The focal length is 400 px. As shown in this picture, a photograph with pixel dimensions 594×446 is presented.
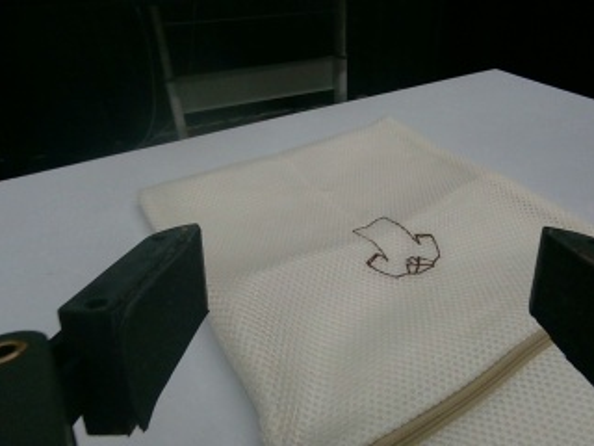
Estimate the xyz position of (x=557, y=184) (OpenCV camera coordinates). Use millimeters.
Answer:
(251, -37, 366)

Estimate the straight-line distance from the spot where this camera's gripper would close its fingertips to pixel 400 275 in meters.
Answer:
0.177

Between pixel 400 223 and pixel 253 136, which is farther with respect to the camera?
pixel 253 136

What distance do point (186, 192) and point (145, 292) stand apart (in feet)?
1.063

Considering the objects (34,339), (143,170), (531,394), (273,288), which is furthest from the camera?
(143,170)

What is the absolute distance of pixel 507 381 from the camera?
8.21 inches

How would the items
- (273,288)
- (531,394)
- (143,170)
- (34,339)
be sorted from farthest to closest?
(143,170) > (273,288) > (531,394) > (34,339)

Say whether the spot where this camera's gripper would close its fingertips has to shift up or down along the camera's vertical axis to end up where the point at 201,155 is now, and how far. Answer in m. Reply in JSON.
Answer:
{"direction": "up", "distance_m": 0.081}

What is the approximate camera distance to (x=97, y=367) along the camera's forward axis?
0.067 meters

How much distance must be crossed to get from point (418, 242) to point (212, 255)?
0.521ft

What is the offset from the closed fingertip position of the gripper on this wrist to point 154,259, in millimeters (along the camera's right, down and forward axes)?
(-47, 0, -30)

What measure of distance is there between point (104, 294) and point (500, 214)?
333 mm

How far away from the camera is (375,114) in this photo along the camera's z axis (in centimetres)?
52.1

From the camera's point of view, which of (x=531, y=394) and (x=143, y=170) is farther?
(x=143, y=170)

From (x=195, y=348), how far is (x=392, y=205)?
0.653ft

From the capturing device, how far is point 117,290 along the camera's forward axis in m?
0.071

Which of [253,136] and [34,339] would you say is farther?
[253,136]

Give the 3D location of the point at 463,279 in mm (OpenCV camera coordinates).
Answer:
(116, 40, 273)

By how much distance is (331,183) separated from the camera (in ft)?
1.262

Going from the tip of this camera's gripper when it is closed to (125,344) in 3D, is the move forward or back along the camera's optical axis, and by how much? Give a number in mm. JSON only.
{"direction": "back", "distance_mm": 45}

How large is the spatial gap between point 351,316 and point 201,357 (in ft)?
0.307

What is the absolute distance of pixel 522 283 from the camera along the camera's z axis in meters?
0.266

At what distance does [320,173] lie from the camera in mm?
400

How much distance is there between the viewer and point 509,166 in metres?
0.398

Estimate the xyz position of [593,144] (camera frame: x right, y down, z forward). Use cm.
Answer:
(33.7, -9.0, 43.0)

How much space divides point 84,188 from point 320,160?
0.231m

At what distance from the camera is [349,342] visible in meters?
0.239
